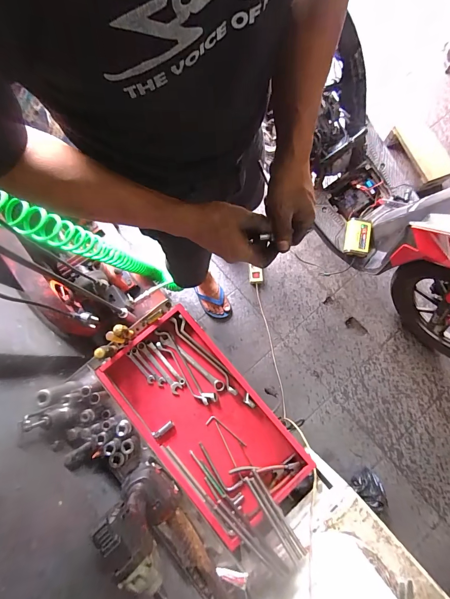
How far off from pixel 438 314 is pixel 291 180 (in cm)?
92.3

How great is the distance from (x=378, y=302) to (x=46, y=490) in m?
1.301

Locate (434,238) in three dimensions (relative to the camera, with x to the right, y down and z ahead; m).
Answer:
(0.502, -0.148, 0.719)

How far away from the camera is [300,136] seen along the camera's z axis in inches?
14.90

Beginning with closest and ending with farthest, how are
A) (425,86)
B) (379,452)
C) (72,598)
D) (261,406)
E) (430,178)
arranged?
1. (72,598)
2. (261,406)
3. (379,452)
4. (430,178)
5. (425,86)

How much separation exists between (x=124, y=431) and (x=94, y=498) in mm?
132

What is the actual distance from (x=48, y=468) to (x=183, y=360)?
0.332m

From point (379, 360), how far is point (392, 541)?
0.664 meters

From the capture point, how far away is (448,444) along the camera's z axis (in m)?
1.192

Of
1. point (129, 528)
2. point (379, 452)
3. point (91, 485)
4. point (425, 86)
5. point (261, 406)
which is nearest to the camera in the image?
point (129, 528)

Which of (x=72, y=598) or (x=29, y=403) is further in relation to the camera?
(x=29, y=403)

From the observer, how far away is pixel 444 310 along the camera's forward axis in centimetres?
102.9

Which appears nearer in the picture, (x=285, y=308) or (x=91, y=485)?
(x=91, y=485)

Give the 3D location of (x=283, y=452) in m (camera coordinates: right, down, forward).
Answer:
(0.135, 0.357, 0.700)

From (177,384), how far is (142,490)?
22.8 cm

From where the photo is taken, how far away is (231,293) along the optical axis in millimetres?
1303

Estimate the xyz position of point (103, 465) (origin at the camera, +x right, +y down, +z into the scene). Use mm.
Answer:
(-261, 358, 645)

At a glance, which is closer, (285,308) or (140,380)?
(140,380)

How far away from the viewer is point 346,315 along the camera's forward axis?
1303mm

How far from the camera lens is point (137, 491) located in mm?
570

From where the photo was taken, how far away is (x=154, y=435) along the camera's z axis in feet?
2.289

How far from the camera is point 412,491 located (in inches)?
45.30

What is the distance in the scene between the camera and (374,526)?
75.3 cm
